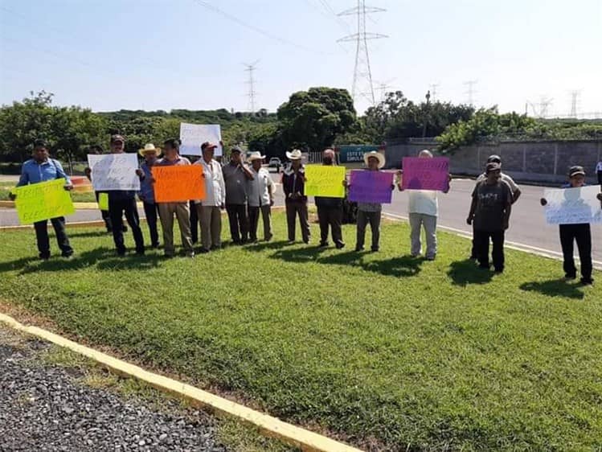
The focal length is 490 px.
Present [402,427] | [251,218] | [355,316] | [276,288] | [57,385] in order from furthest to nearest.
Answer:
[251,218] > [276,288] > [355,316] > [57,385] > [402,427]

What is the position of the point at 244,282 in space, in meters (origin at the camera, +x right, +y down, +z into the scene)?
(-0.75, 0.75, 6.57)

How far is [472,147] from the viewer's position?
40.9m

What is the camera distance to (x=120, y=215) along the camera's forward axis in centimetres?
809

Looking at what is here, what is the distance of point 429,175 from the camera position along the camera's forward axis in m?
7.70

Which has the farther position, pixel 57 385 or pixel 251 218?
pixel 251 218

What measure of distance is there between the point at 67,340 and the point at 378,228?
5174 mm

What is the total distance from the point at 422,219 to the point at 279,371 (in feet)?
15.1

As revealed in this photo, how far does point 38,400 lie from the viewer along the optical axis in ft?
12.9

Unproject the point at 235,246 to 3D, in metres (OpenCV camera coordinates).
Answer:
(-1.19, 0.37, 8.95)

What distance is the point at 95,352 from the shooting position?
473cm

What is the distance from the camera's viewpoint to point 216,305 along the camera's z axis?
18.6 feet

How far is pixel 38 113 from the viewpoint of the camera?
38.2 m

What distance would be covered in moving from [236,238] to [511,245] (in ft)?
18.1

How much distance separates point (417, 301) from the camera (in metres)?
5.80

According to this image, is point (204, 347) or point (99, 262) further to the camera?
point (99, 262)

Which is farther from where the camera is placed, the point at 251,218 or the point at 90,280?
the point at 251,218

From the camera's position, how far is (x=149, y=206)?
8834mm

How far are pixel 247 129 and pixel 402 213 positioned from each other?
60856 millimetres

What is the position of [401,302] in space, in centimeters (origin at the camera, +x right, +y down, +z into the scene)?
(117, 89, 577)

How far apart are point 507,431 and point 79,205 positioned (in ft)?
55.0

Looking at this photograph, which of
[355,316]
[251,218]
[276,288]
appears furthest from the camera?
[251,218]

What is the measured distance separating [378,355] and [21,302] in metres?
4.51
